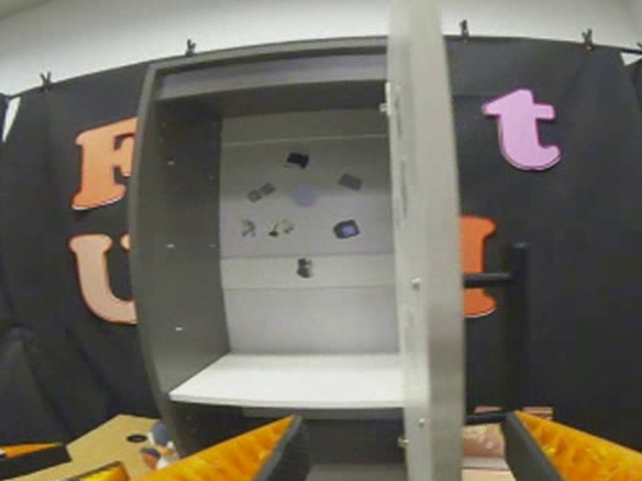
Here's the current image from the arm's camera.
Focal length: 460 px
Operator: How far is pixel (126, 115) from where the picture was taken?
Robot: That's 70.8 cm.
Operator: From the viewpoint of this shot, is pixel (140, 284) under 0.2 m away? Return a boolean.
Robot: false
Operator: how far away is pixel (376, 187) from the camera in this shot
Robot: It's about 49.3 cm away.
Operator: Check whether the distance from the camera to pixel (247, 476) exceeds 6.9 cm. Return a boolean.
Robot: true
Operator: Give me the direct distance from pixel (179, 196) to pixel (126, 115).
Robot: approx 40.2 cm
